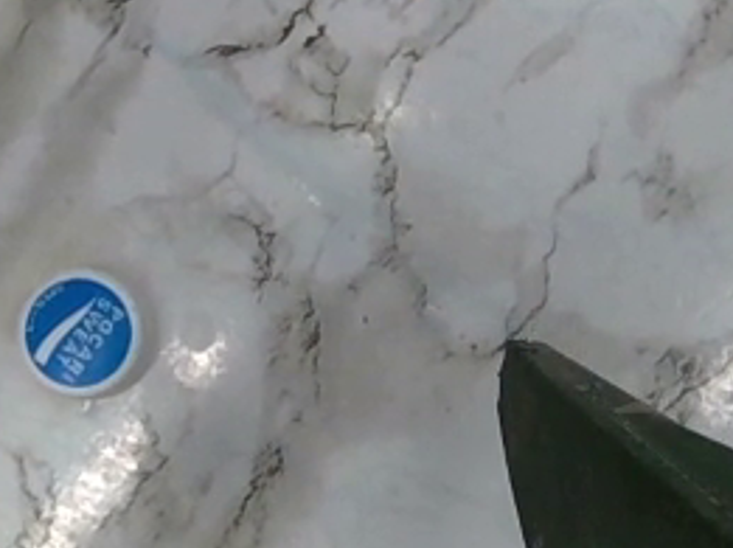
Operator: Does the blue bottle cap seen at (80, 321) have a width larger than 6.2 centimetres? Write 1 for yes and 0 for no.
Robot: 0
